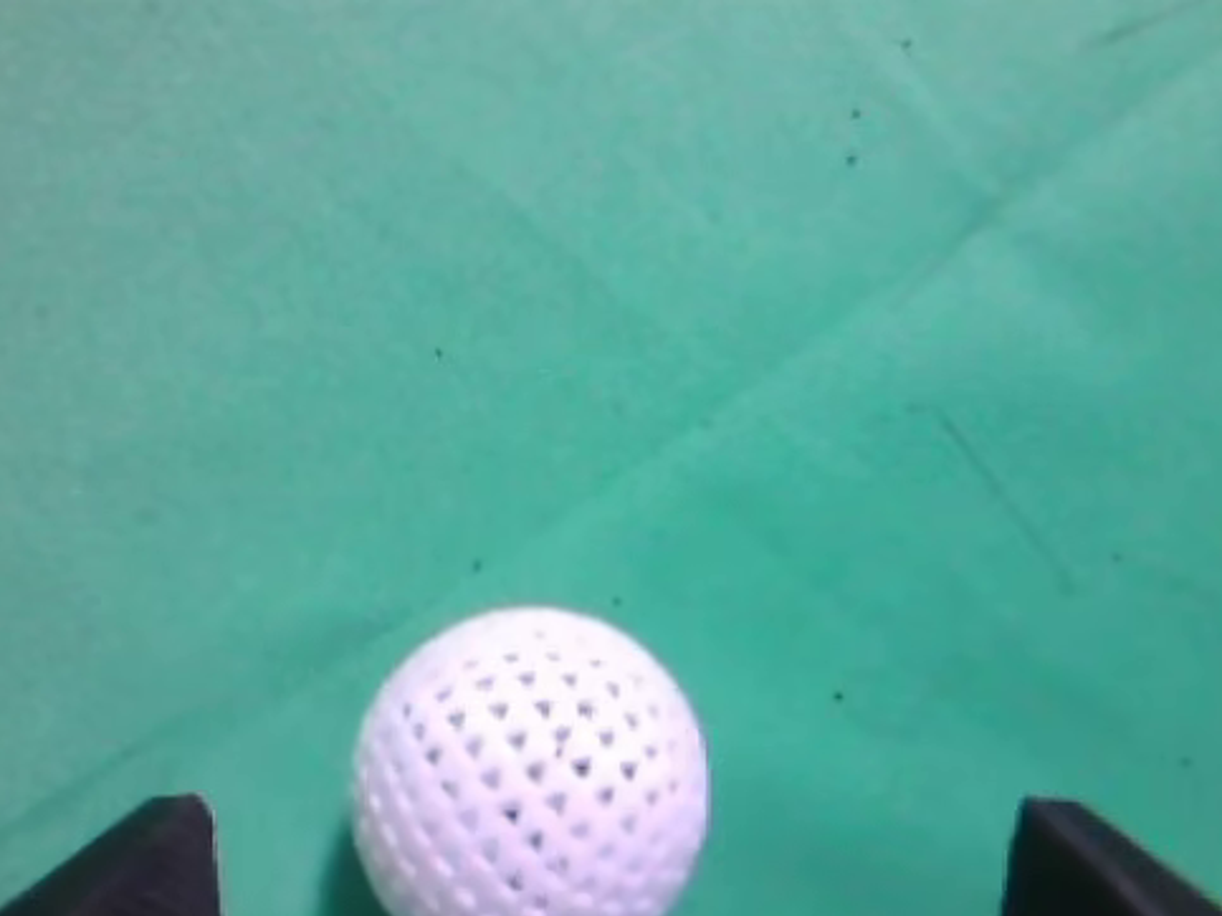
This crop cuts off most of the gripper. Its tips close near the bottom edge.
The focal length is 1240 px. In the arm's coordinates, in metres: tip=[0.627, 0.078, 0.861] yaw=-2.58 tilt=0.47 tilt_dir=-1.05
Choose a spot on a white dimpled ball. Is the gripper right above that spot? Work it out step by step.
White dimpled ball: at (532, 765)
Going straight down, the gripper lands at: (619, 888)
Error right in the image ≈ -0.009 m
Error up in the image ≈ 0.012 m
Image right, in the arm's axes = (cos(yaw), sin(yaw)) = (cos(-2.58), sin(-2.58)) = (-0.846, -0.533)
Image up, in the arm's axes = (-sin(yaw), cos(yaw)) = (0.533, -0.846)
Move = error right · image right + error up · image up = -0.009 · (-0.846, -0.533) + 0.012 · (0.533, -0.846) = (0.014, -0.005) m
Goal = tip + move = (0.627, 0.078) + (0.014, -0.005) = (0.641, 0.073) m
Distance to move = √(0.014² + (-0.005)²) = 0.015 m
Lined up (within 0.02 m)? 0.015 < 0.02, so yes
